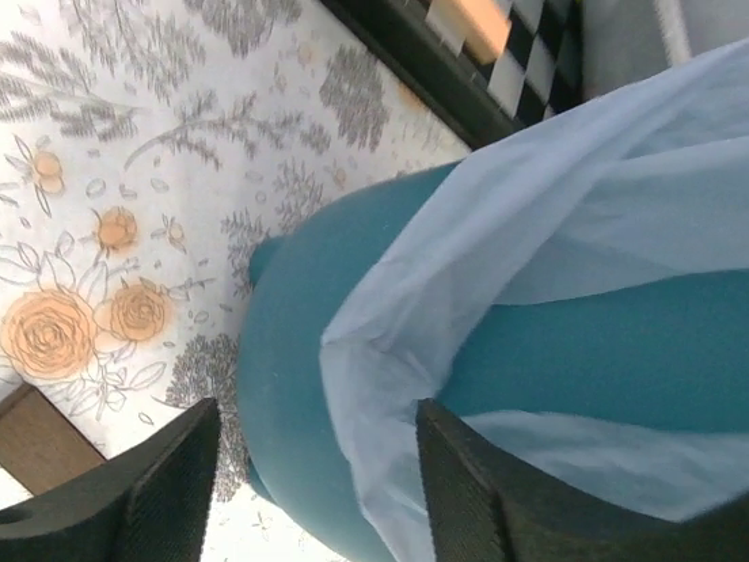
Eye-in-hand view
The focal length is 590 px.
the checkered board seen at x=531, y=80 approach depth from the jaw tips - 33.3 centimetres
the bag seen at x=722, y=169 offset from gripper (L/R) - 8.5 centimetres to the right
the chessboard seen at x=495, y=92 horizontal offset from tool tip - 11.6 centimetres to the right
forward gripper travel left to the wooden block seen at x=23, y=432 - 3.6 centimetres
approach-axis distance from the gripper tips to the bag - 2.3 centimetres
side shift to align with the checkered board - 15.1 centimetres to the right
